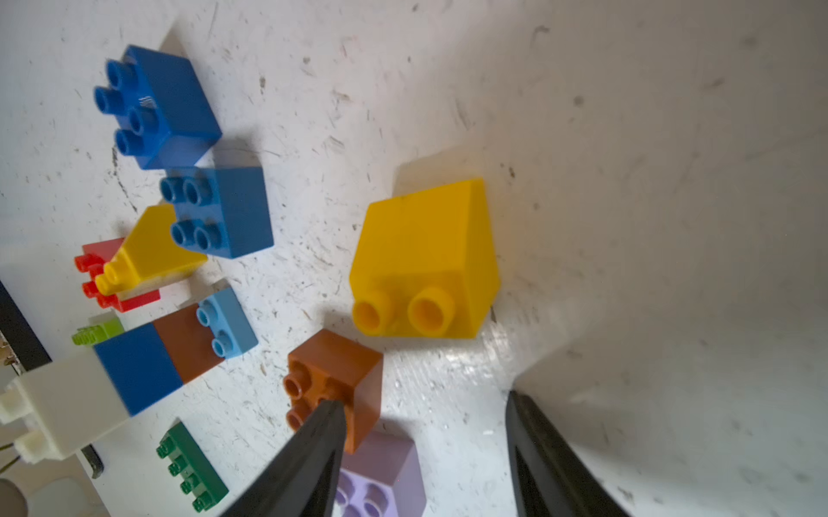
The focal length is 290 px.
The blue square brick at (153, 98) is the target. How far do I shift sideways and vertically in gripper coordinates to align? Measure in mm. You'd move 100 mm left and 88 mm up.
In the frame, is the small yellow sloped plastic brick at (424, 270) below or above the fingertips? The small yellow sloped plastic brick at (424, 270) appears above the fingertips in the frame.
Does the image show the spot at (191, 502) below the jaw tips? Yes.
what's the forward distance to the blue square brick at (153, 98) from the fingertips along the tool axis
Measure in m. It's 0.06 m.
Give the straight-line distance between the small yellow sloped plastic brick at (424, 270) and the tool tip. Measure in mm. About 53 mm straight-line.
